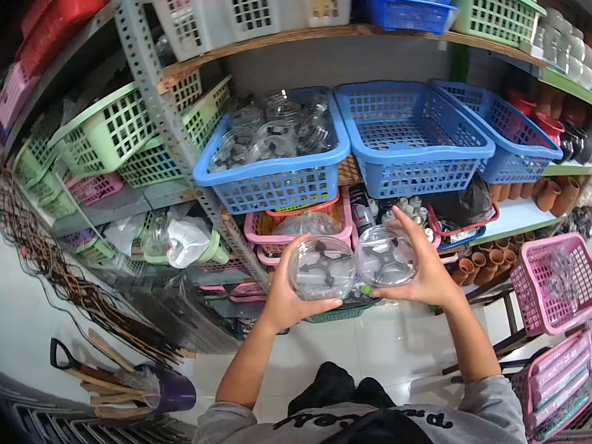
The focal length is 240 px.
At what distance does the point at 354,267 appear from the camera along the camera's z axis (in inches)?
12.27

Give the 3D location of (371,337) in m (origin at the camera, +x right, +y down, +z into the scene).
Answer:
(0.425, 0.676, 1.230)

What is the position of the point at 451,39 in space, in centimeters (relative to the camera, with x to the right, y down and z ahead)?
(26.6, -33.6, 26.7)

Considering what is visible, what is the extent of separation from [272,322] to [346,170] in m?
0.406

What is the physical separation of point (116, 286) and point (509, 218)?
6.252 feet

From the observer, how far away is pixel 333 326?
132.2 cm

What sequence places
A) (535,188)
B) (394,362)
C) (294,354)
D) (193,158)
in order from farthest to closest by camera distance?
(294,354) → (394,362) → (535,188) → (193,158)

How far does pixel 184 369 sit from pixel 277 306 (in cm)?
145.7

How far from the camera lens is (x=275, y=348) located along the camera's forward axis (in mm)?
1292

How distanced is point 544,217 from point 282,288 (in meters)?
1.360

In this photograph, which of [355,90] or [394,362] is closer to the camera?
[355,90]

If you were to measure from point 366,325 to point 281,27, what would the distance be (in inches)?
56.19

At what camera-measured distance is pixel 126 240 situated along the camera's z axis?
0.630 metres

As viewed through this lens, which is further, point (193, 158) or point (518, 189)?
point (518, 189)

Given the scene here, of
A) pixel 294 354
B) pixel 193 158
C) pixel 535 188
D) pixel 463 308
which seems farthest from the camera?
pixel 294 354

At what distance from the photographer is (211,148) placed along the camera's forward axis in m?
0.510

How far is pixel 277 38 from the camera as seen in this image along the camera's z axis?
11.86 inches

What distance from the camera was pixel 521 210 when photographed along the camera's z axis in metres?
0.789

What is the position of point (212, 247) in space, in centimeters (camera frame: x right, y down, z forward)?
(-23.3, 6.9, 63.4)

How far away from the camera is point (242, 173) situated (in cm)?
43.6

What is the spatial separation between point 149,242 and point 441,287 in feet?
2.635

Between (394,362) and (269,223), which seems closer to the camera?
(269,223)

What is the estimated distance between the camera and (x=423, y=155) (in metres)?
0.369
